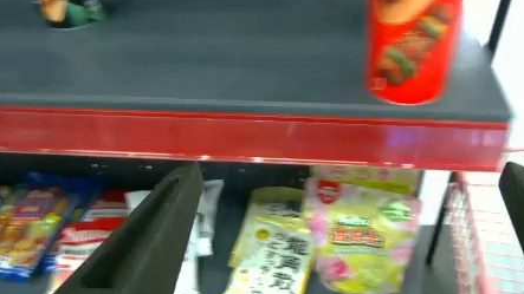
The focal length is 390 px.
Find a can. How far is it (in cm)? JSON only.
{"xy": [413, 1], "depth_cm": 25.3}
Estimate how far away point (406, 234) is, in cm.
55.0
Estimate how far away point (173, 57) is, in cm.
38.1
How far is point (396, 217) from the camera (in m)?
0.55
